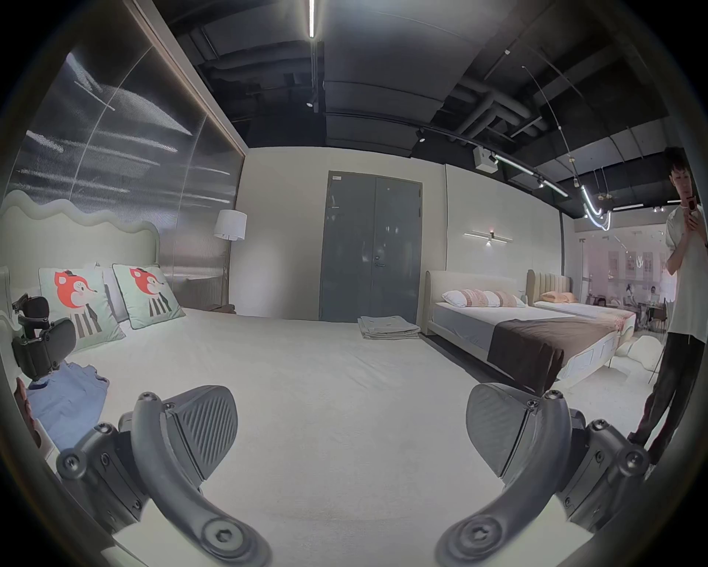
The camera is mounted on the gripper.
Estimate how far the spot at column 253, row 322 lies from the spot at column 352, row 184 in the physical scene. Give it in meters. 2.47 m
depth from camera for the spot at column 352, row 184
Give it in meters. 2.85 m
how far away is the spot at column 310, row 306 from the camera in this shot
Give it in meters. 2.87 m
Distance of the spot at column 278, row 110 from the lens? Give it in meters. 2.64 m
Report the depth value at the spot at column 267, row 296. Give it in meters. 2.79 m
